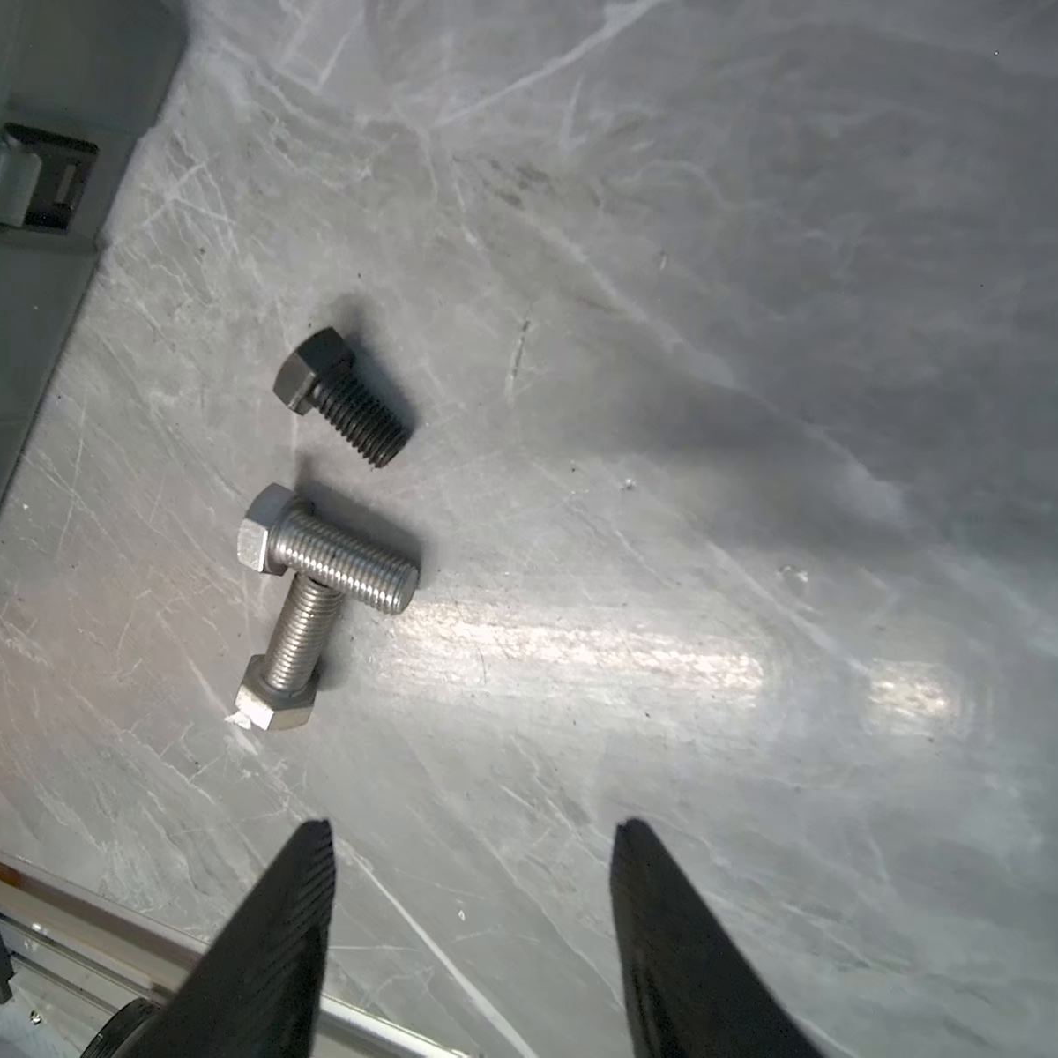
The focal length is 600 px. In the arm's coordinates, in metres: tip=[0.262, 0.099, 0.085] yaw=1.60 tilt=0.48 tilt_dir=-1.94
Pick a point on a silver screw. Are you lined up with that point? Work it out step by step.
Silver screw: at (282, 534)
Spot straight below the gripper: (586, 640)
Offset right in the picture ≈ -0.083 m
Offset up in the picture ≈ 0.022 m
Picture right, in the arm's axes = (cos(yaw), sin(yaw)) = (cos(1.60), sin(1.60)) = (-0.029, 1.000)
Picture up, in the arm's axes = (-sin(yaw), cos(yaw)) = (-1.000, -0.029)
Move = offset right * picture right + offset up * picture up = -0.083 * (-0.029, 1.000) + 0.022 * (-1.000, -0.029) = (-0.020, -0.084) m
New position = tip + move = (0.262, 0.099) + (-0.020, -0.084) = (0.242, 0.015) m
Length of the move = sqrt((-0.020)^2 + (-0.084)^2) = 0.086 m
Lined up (within 0.02 m)? 0.086 >= 0.02, so no
